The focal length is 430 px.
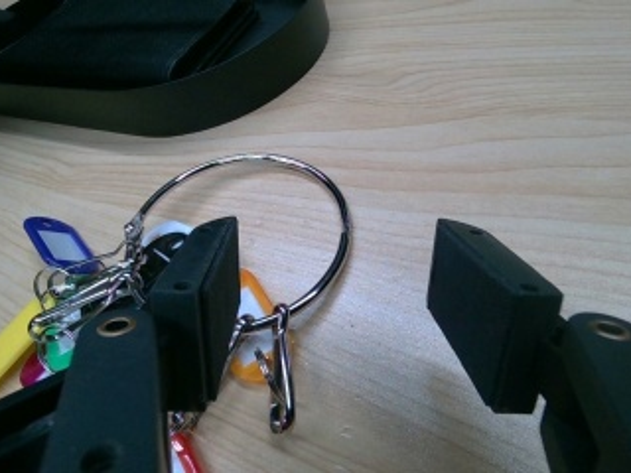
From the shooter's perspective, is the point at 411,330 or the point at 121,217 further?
the point at 121,217

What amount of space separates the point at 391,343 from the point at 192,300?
76mm

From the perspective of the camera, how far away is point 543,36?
20.4 cm

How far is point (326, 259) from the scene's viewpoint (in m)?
0.15

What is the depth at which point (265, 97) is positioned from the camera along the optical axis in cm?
21.9

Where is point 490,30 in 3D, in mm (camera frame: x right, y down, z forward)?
(88, -104, 217)

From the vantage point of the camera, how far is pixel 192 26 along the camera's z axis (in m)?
0.25

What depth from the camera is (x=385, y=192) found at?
16.7 centimetres

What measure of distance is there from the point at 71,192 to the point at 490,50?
0.22 meters

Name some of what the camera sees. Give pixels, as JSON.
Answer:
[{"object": "large metal ring", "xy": [249, 231]}]

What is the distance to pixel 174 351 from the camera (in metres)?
0.07

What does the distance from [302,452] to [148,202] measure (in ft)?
0.37

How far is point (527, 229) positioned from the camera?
143mm

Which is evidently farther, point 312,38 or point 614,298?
point 312,38

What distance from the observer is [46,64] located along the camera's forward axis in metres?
0.27

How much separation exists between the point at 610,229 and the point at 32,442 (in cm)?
15.7

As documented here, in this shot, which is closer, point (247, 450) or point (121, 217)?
point (247, 450)

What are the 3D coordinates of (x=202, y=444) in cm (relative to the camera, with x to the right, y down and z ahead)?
(-3.3, 6.0, 12.3)
